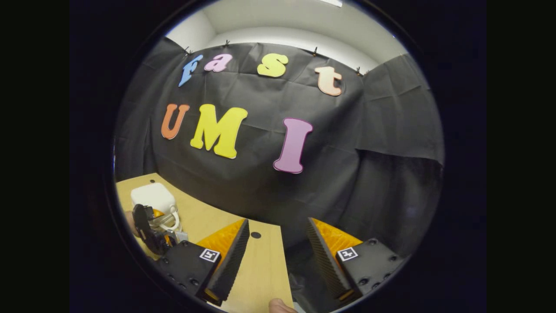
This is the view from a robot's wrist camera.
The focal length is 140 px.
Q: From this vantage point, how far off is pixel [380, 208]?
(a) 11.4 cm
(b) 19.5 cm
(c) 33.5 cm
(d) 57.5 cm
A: d
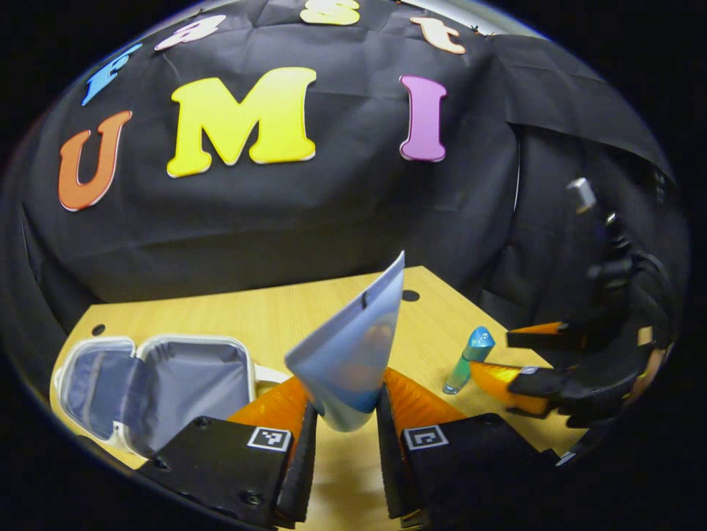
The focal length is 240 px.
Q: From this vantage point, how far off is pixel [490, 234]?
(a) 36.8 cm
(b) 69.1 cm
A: b
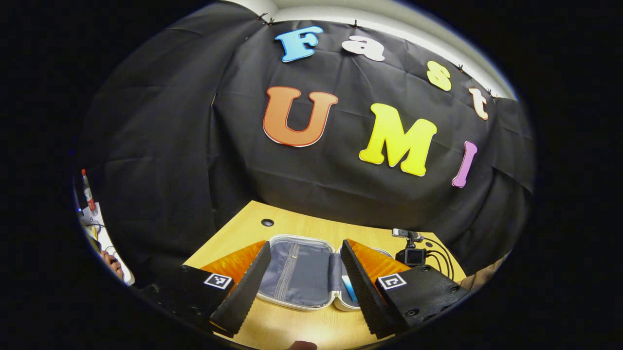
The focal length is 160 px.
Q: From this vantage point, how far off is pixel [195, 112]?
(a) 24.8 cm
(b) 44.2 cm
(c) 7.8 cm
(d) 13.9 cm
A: b
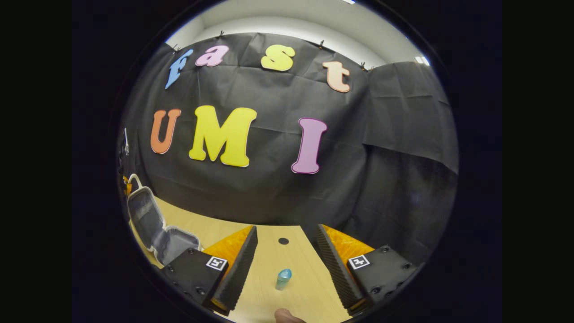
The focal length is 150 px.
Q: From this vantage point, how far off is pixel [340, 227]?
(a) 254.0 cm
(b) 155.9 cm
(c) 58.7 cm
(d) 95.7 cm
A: d
